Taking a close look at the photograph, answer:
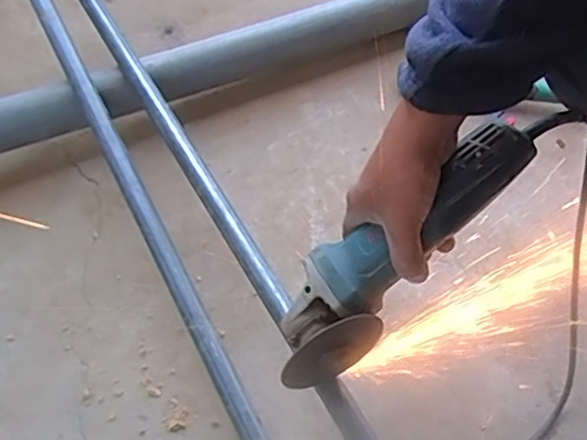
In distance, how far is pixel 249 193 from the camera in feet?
2.703

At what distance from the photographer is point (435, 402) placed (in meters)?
0.652

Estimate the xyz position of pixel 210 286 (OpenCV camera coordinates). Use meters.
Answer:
(-0.092, 0.078, 0.763)

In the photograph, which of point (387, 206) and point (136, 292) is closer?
point (387, 206)

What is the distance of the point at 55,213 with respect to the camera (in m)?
0.858

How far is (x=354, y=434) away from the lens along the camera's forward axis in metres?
0.559

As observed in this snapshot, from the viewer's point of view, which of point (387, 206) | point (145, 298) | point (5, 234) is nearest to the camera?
point (387, 206)

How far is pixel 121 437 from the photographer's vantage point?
679 millimetres

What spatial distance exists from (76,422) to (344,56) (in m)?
0.570

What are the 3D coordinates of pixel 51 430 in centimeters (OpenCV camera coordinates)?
(-24.5, 21.9, 69.8)

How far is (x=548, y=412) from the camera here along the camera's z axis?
2.051 ft

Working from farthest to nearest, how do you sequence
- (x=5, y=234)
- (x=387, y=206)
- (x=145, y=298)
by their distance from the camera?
(x=5, y=234) > (x=145, y=298) > (x=387, y=206)

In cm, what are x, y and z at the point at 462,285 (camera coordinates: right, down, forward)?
(18.4, 7.1, 67.3)

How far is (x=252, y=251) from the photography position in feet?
2.190

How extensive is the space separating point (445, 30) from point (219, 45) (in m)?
0.501

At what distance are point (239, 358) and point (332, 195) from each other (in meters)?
0.231

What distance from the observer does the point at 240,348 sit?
2.332 ft

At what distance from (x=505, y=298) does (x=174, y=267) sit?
1.162 ft

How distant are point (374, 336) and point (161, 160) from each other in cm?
42.5

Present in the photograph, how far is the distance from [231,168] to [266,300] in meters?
0.261

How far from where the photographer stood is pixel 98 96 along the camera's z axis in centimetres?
81.0

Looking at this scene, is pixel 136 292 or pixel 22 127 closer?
pixel 136 292
